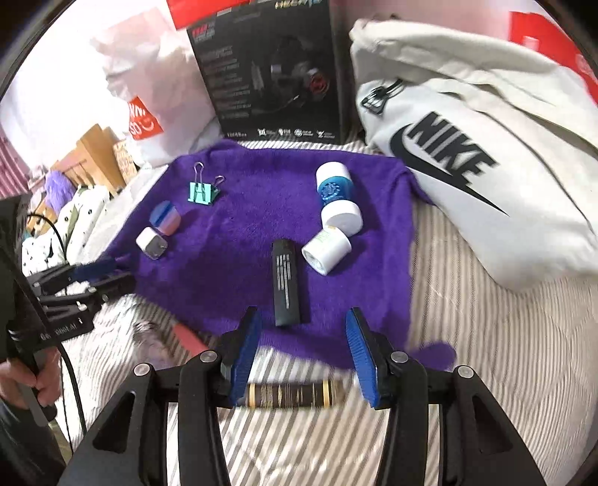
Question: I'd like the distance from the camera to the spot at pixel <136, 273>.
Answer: The range from the camera to the spot at pixel <136, 273> is 23.1 cm.

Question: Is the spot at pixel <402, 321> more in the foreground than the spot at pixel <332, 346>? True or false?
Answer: true

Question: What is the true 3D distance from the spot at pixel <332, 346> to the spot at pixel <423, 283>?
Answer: The actual distance between the spot at pixel <332, 346> and the spot at pixel <423, 283> is close to 9.7 cm.

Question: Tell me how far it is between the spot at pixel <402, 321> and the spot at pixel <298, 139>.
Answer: The actual distance between the spot at pixel <402, 321> and the spot at pixel <298, 139> is close to 29.7 cm.

